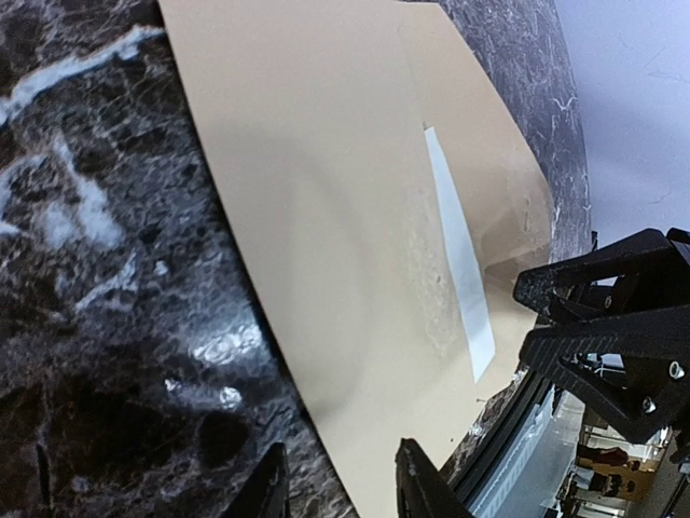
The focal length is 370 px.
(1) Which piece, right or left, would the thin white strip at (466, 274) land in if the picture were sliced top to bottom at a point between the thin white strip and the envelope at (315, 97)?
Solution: right
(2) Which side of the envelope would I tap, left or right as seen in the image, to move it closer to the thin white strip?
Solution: left
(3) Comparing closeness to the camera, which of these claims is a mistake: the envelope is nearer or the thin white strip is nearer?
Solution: the thin white strip is nearer
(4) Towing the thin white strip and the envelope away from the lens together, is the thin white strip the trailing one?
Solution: no
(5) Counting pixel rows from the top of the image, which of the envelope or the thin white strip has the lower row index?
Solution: the envelope
